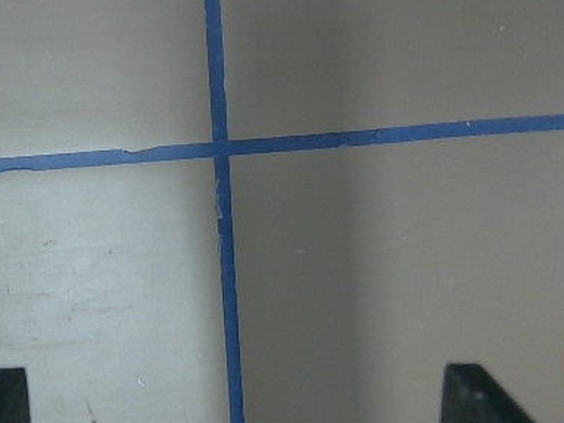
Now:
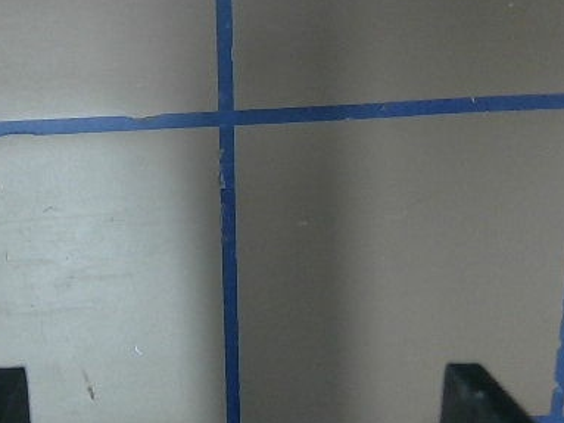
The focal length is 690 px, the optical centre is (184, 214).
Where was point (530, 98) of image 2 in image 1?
[527, 120]
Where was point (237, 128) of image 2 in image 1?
[232, 159]
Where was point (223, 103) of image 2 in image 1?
[217, 134]
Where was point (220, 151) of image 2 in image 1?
[215, 181]
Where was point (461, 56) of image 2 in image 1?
[454, 81]
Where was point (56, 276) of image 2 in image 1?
[58, 309]
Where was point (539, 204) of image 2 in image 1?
[542, 226]
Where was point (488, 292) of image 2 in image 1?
[493, 317]
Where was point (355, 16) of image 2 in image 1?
[346, 45]
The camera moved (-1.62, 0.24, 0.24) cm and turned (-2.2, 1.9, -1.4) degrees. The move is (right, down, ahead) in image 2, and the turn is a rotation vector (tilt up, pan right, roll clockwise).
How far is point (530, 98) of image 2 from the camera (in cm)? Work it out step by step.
Match in image 1: (527, 120)
Lens distortion: small
With the camera's turn undone = (527, 120) rotated by (2.2, -1.9, 1.4) degrees = (503, 103)
Disparity in x = 503 - 530 = -27 px
Pixels from centre = 503 - 184 = 319 px
Depth = (focal length · move right - pixels from centre · move ahead) / disparity = (690 · (-1.62) - 319 · 0.24) / (-27) = (-1117.8 - 76.56) / (-27) = -1194.36 / (-27) = 44.2 cm
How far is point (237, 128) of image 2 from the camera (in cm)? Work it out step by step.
Match in image 1: (232, 159)
Lens distortion: small
With the camera's turn undone = (232, 159) rotated by (2.2, -1.9, 1.4) degrees = (211, 133)
Disparity in x = 211 - 237 = -26 px
Pixels from centre = 211 - 184 = 27 px
Depth = (focal length · move right - pixels from centre · move ahead) / disparity = (690 · (-1.62) - 27 · 0.24) / (-26) = (-1117.8 - 6.48) / (-26) = -1124.28 / (-26) = 43.2 cm
